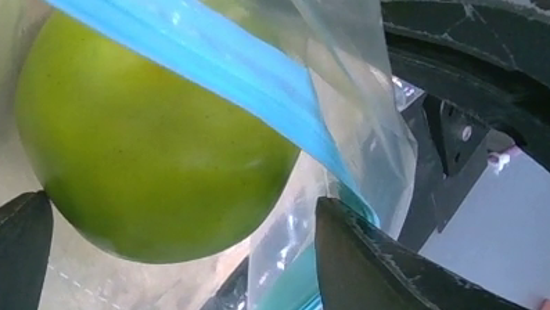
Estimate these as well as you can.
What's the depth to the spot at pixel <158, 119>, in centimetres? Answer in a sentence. Judging by eye, the spot at pixel <158, 119> is 11.6 centimeters from the camera.
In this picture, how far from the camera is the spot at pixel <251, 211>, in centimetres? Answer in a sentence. Measured from the camera, the spot at pixel <251, 211> is 13.1 centimeters away.
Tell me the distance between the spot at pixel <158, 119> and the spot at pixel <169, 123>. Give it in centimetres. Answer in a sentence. The 3D distance between the spot at pixel <158, 119> and the spot at pixel <169, 123> comes to 0.2 centimeters.
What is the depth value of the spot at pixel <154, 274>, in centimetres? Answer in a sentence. From the lens, the spot at pixel <154, 274> is about 22.9 centimeters away.
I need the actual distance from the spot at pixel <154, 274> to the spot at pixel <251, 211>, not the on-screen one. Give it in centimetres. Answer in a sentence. The segment joining the spot at pixel <154, 274> and the spot at pixel <251, 211> has a length of 11.1 centimeters.
